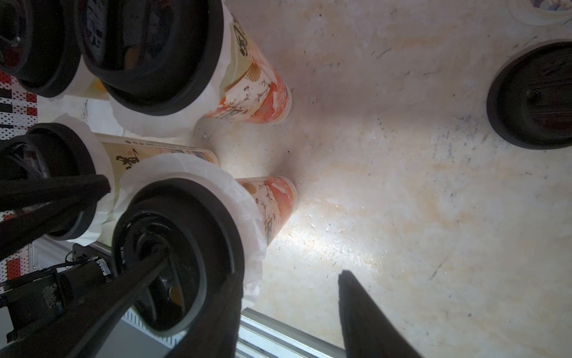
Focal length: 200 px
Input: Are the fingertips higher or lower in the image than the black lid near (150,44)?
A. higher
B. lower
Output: B. lower
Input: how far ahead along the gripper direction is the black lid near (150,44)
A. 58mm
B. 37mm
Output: A. 58mm
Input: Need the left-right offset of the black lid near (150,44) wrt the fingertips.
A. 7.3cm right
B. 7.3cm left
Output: B. 7.3cm left
